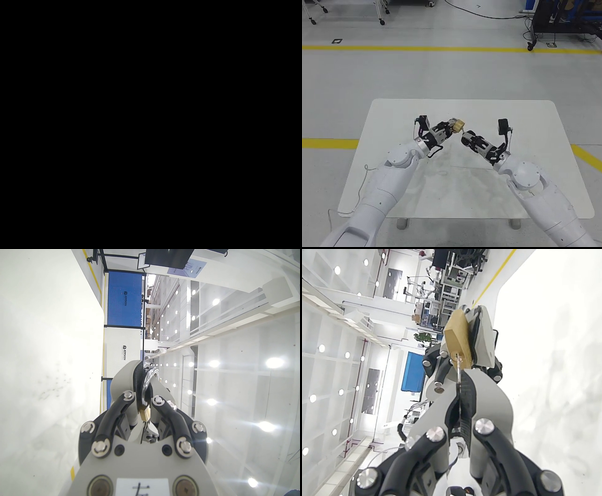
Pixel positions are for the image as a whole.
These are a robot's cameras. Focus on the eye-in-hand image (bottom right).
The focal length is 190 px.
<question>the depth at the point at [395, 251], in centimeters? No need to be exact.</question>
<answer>Around 658 cm</answer>
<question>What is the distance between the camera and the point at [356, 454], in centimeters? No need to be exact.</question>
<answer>Around 614 cm</answer>
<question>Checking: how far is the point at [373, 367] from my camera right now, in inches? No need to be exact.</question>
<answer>Around 259 in</answer>
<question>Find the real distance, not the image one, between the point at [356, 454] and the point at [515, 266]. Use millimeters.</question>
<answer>Around 6824 mm</answer>
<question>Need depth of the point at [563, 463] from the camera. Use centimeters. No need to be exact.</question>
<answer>Around 25 cm</answer>
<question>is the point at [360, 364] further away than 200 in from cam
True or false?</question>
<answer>True</answer>
